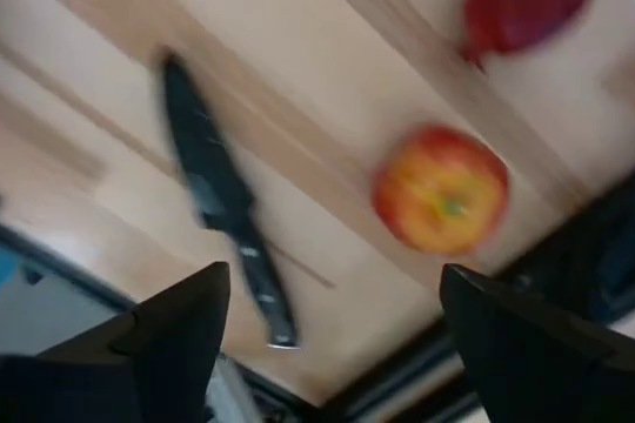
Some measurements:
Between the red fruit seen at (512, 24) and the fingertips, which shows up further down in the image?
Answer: the fingertips
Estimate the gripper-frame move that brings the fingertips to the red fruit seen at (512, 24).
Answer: right: 73 mm, up: 74 mm and forward: 71 mm
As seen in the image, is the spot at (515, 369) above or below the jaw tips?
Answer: below
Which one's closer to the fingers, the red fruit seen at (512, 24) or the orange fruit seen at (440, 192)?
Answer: the orange fruit
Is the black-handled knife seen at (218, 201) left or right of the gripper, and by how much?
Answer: left: 57 mm
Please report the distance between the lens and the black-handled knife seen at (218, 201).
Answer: 210 mm
